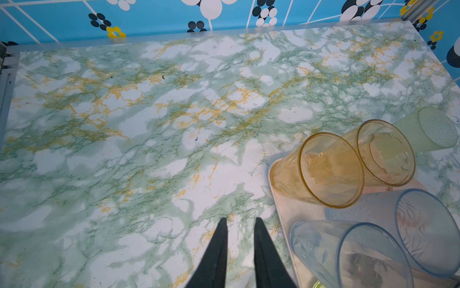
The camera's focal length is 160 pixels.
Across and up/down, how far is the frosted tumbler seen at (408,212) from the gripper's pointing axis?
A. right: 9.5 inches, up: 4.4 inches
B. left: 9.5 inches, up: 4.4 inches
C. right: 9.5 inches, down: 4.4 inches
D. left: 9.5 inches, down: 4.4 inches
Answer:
C.
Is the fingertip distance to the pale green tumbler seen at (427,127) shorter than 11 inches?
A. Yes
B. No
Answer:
B.
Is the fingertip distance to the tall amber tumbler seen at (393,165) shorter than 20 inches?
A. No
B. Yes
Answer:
B.
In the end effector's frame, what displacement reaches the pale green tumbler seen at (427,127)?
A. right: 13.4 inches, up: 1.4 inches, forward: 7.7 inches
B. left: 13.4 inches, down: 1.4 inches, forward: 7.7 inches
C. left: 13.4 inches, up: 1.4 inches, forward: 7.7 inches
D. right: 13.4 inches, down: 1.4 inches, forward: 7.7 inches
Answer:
D.
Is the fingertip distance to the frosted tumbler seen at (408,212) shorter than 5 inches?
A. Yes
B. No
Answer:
B.
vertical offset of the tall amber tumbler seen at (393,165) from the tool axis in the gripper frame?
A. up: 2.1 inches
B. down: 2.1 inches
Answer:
B.
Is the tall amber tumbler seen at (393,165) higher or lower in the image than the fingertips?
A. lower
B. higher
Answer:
B.
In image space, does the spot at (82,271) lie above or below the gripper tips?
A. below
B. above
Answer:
A.
